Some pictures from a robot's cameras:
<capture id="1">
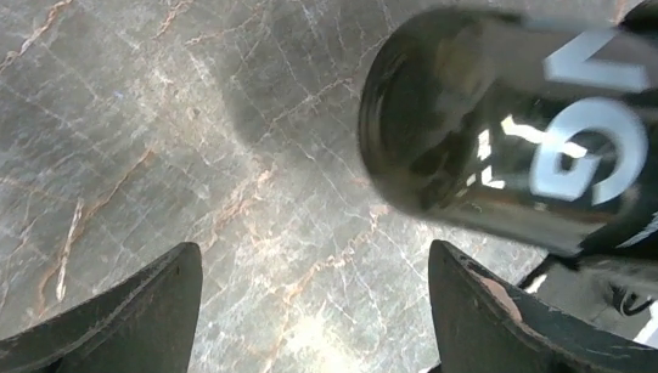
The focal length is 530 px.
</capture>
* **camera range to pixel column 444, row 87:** 14.1 centimeters
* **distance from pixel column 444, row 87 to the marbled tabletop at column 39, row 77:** 11.9 centimeters
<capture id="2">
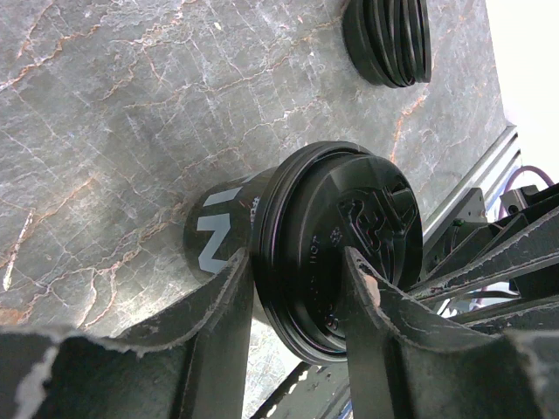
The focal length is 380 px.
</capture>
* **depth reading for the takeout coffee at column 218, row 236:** 17.2 centimeters
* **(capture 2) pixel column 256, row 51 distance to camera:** 24.3 centimeters
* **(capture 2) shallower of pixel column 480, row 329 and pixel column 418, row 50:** pixel column 480, row 329
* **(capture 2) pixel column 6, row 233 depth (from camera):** 15.9 centimeters
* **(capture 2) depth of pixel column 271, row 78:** 25.2 centimeters
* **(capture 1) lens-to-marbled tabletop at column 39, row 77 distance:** 15.6 centimeters
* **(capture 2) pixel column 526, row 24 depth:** 51.6 centimeters
